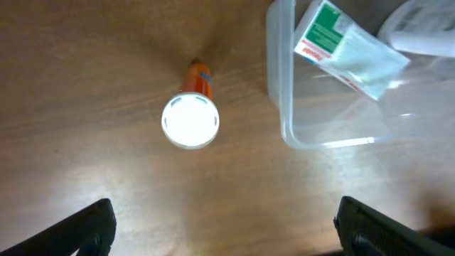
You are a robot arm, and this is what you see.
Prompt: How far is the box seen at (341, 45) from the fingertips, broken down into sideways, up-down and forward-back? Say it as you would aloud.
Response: Right: eleven centimetres / up: five centimetres / forward: seventeen centimetres.

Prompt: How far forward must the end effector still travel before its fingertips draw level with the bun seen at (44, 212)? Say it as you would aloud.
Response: Not visible.

